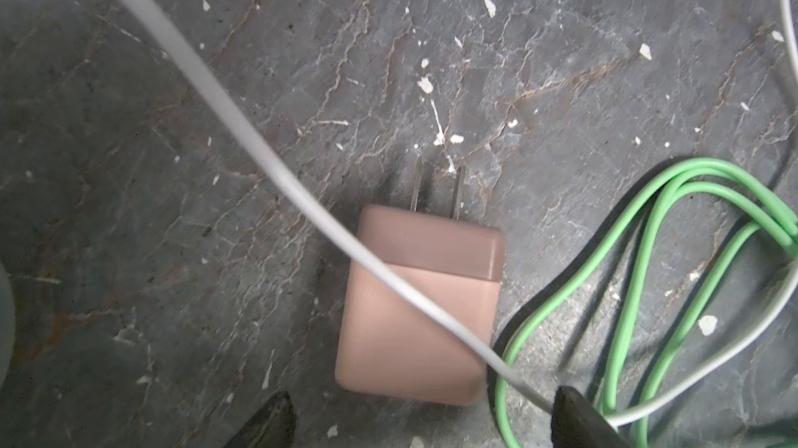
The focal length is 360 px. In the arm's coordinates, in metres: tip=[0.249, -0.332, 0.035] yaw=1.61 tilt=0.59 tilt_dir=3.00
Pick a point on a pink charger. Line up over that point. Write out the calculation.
Pink charger: pixel (412, 325)
Where the gripper would land: (424, 413)
Offset right in the image ≈ -0.003 m
Offset up in the image ≈ 0.022 m
Image right, in the arm's axes = (cos(yaw), sin(yaw)) = (cos(1.61), sin(1.61)) = (-0.039, 0.999)
Image up, in the arm's axes = (-sin(yaw), cos(yaw)) = (-0.999, -0.039)
Move = offset right × image right + offset up × image up = -0.003 × (-0.039, 0.999) + 0.022 × (-0.999, -0.039) = (-0.022, -0.004) m
New position = tip + move = (0.249, -0.332) + (-0.022, -0.004) = (0.227, -0.336) m
Distance to move = √((-0.022)² + (-0.004)²) = 0.022 m
Lined up before the move (within 0.02 m)? 0.022 ≥ 0.02, so no
